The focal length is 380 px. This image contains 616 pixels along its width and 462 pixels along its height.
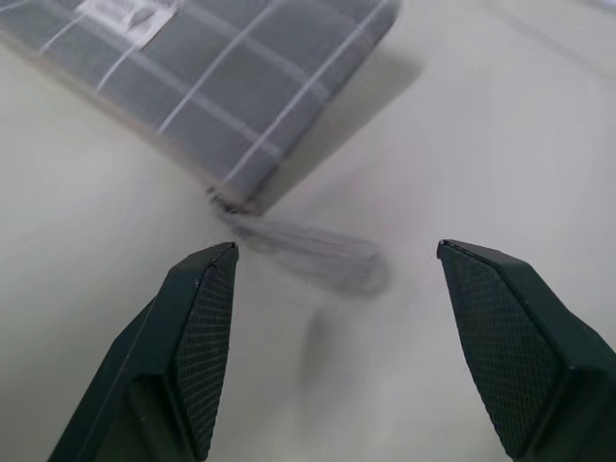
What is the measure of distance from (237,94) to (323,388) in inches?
4.80

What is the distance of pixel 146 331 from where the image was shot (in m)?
0.062

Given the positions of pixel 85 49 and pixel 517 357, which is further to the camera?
pixel 85 49

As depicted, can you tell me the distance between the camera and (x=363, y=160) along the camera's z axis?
0.177 meters

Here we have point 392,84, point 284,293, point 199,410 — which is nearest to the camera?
point 199,410

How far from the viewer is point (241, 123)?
160 mm

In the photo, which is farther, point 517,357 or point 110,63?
point 110,63

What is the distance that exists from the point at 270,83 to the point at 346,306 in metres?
0.099

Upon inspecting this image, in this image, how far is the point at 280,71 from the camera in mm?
166

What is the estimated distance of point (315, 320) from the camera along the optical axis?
141 mm

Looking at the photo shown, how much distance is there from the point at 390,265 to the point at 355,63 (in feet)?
0.315

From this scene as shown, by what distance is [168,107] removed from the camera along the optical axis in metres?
0.162

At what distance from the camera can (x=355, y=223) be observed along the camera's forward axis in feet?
0.524

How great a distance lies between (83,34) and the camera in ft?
0.565

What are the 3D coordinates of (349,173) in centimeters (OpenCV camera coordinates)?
(1.9, -2.6, 17.2)

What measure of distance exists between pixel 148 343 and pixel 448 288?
0.241 ft

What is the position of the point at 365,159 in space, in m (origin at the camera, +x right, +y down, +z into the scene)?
(0.027, -0.033, 0.178)

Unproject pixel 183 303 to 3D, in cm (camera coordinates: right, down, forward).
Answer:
(-2.2, 1.3, 6.6)

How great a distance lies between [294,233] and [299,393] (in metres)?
0.060

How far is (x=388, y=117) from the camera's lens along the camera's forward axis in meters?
0.192

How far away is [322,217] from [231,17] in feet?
0.329

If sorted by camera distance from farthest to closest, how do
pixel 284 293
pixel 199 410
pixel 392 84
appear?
pixel 392 84, pixel 284 293, pixel 199 410

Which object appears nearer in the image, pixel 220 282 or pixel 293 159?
pixel 220 282
